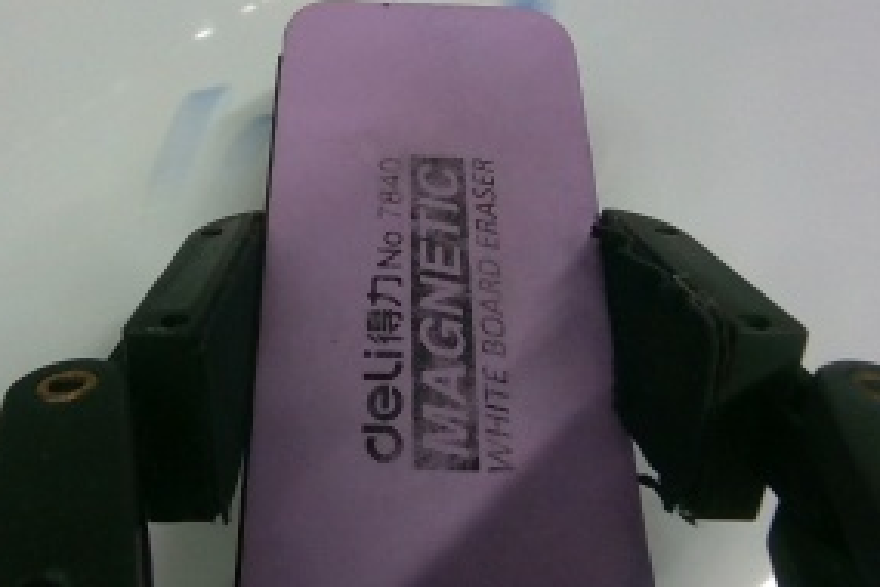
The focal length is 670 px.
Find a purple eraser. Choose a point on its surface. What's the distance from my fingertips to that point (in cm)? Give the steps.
Where the fingertips would meet: at (424, 286), depth ≈ 11.4 cm
Purple eraser: at (443, 495), depth ≈ 7.6 cm
Ahead = object depth − fingertip depth = 7.6 − 11.4 = -3.8 cm
Right of the fingertips ≈ -0.1 cm
Down from the fingertips ≈ 2.1 cm
Total distance = √(ahead² + right² + down²) = √((-3.8)² + (-0.1)² + 2.1²) = 4.3 cm
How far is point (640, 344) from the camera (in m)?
0.079
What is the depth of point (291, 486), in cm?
7.6
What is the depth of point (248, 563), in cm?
7.2
